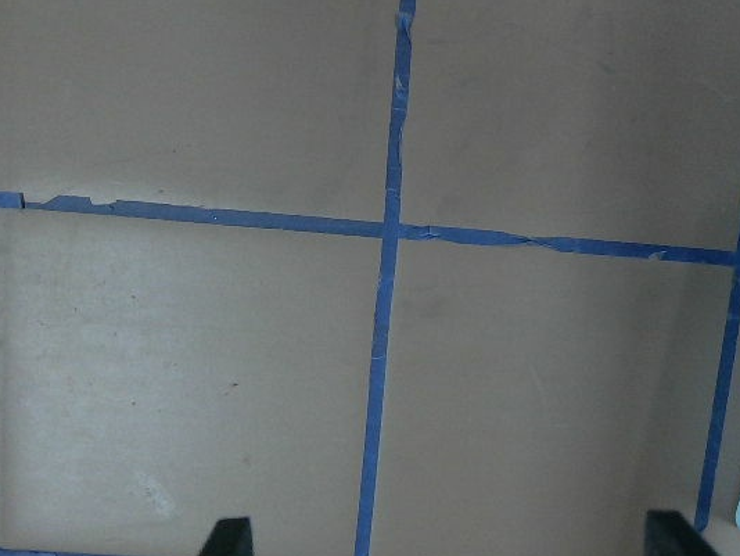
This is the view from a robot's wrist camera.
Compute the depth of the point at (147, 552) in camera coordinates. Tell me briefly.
From the lens, the point at (147, 552) is about 44.2 centimeters away.
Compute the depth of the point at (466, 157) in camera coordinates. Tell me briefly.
From the lens, the point at (466, 157) is about 41.5 centimeters away.
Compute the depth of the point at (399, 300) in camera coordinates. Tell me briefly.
From the lens, the point at (399, 300) is about 42.4 centimeters away.
